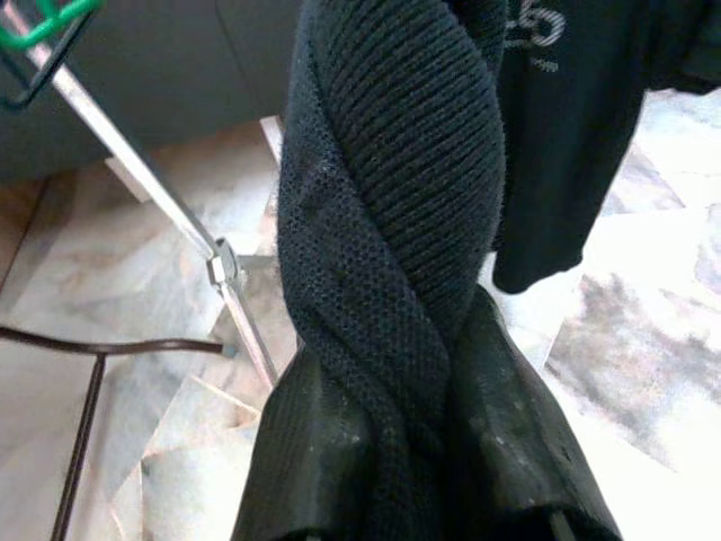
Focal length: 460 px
<question>Estimate depth: the spot at <159, 378>.</question>
<answer>Roughly 83.2 cm from the viewpoint.</answer>
<question>What distance is there between the spot at <437, 496> and the spot at <159, 378>?</question>
<answer>Roughly 87.9 cm.</answer>
<question>Length of the straight line joining the spot at <692, 122> and the spot at <184, 373>?</question>
<answer>That's roughly 112.3 cm.</answer>
<question>Need the closer of the spot at <692, 122> and the spot at <204, 396> to the camera.</question>
<answer>The spot at <204, 396> sits closer.</answer>
<question>Depth to the spot at <437, 496>, please.</question>
<answer>6.0 cm from the camera.</answer>
